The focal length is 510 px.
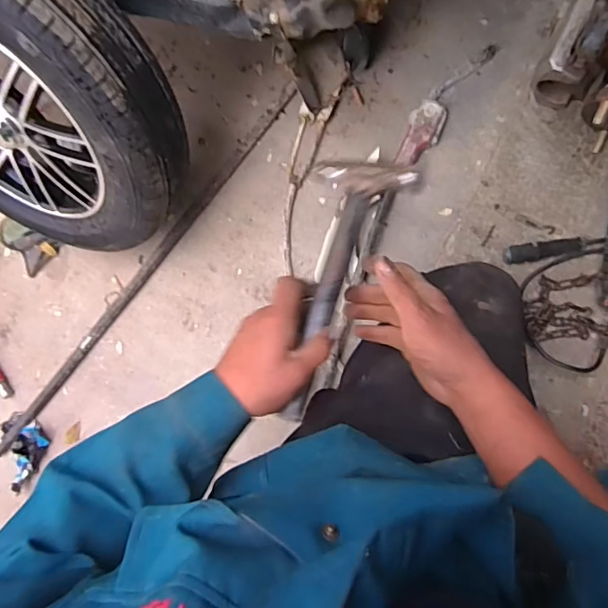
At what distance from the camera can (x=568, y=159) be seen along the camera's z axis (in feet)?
2.563

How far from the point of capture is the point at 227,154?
3.106 feet

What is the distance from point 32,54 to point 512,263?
0.717 m

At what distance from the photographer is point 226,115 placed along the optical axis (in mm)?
958

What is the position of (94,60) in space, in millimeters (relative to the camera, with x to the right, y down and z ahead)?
(-253, -294, 611)

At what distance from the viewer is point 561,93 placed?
21.84 inches

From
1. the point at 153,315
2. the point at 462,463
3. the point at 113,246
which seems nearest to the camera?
the point at 462,463

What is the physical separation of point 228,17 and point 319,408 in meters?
0.497

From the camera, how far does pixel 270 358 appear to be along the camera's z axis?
453 millimetres

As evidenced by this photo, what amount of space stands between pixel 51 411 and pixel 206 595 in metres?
0.972

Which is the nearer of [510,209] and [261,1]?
[261,1]

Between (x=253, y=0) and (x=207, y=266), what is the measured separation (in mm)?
489

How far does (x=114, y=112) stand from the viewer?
644 mm

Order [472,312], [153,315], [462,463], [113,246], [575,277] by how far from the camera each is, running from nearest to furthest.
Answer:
1. [462,463]
2. [472,312]
3. [575,277]
4. [113,246]
5. [153,315]

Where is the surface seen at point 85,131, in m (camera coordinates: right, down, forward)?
(-0.296, -0.233, 0.686)

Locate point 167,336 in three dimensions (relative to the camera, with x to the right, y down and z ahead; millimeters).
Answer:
(-270, 65, 1001)

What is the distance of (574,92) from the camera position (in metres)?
0.550

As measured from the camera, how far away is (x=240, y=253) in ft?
3.094

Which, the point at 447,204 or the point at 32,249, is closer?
the point at 447,204

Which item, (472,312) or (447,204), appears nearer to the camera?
(472,312)

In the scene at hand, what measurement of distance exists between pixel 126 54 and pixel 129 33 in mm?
31

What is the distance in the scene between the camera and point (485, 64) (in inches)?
31.51

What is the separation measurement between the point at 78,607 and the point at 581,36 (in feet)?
1.959
